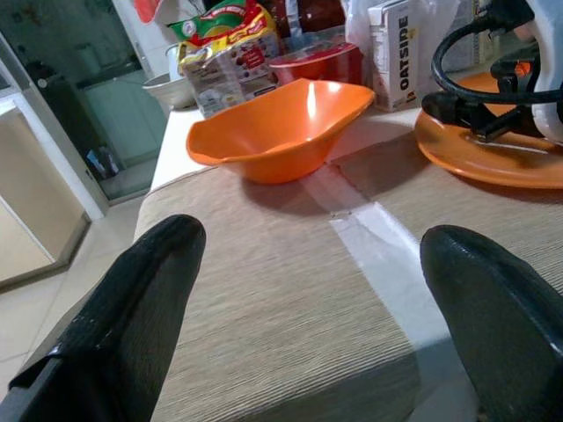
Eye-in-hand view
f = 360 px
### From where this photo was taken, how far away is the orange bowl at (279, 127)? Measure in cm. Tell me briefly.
43.9 centimeters or so.

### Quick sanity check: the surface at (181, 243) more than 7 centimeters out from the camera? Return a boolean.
True

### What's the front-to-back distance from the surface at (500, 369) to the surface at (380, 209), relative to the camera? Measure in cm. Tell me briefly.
Roughly 21.6 centimeters.

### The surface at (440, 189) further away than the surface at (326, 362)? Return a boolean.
True

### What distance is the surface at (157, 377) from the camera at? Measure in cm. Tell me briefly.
I'd estimate 7.4 centimeters.

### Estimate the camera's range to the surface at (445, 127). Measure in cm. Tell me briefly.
The depth is 34.9 centimeters.

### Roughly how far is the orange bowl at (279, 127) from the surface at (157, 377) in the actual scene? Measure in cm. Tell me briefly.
It's about 39.0 centimeters.

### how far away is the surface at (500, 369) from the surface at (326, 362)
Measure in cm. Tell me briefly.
Approximately 12.9 centimeters.

